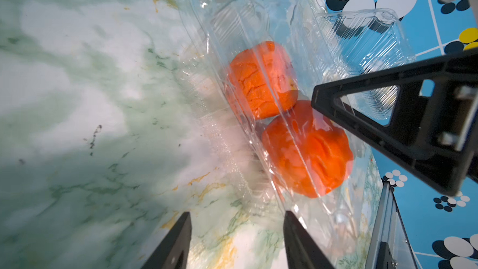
- lateral gap from the gripper to the orange at <246, 75>: Right 0.9 cm.
- remaining end effector advance to the orange at <246, 75>: 7.9 cm.
